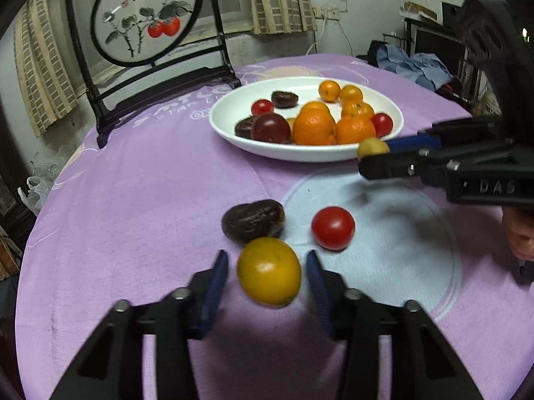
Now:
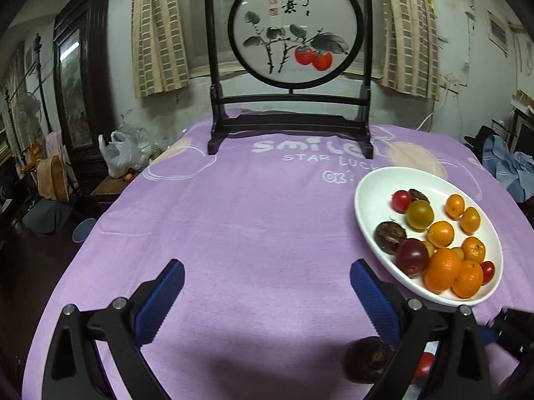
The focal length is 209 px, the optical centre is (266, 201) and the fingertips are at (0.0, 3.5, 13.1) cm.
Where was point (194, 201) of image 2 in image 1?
[89, 182]
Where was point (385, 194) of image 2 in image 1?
[247, 105]
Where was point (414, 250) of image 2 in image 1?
[267, 121]
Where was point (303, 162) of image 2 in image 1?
[173, 114]
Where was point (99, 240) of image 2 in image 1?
[31, 253]
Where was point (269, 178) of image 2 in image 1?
[146, 138]
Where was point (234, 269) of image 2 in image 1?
[121, 212]
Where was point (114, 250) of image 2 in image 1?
[42, 253]
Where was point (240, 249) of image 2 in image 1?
[125, 196]
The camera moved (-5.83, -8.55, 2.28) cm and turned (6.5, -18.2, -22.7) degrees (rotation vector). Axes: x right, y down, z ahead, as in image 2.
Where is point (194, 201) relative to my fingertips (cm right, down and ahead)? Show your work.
Same point in image 1: (89, 182)
Lens distortion: too large to triangulate
Depth ≈ 29.6 cm
Right of the camera ≈ -10.7 cm
Down from the camera ≈ 0.0 cm
From the fingertips = (right, down, depth) - fingertips = (-10.7, 0.0, 29.6) - (0.0, 3.5, 13.1) = (-10.7, -3.5, 16.5) cm
Would closing now pinch that exact spot? no
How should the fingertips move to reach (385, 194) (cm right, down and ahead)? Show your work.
Same point in image 1: (247, 105)
Lens distortion: too large to triangulate
Depth ≈ 28.3 cm
Right of the camera ≈ 18.2 cm
Down from the camera ≈ -1.1 cm
From the fingertips = (right, down, depth) - fingertips = (18.2, -1.1, 28.3) - (0.0, 3.5, 13.1) = (18.2, -4.6, 15.2) cm
Would closing now pinch that exact spot? no
